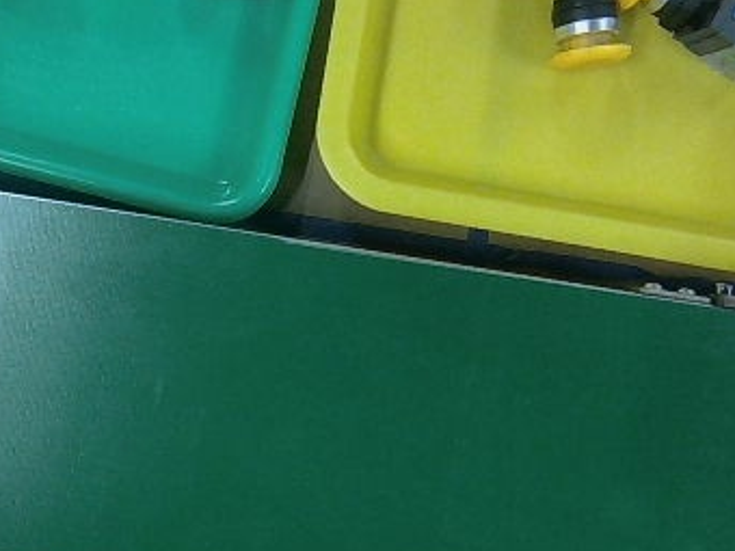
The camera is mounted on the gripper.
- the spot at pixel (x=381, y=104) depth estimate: 48.8 cm
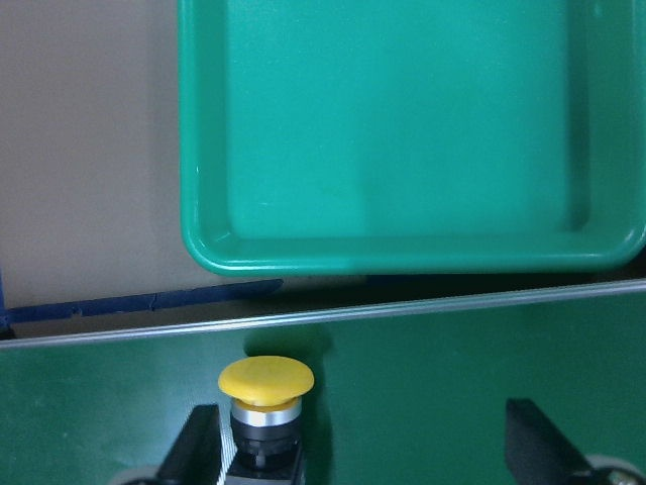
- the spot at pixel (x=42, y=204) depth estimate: 29.7 cm
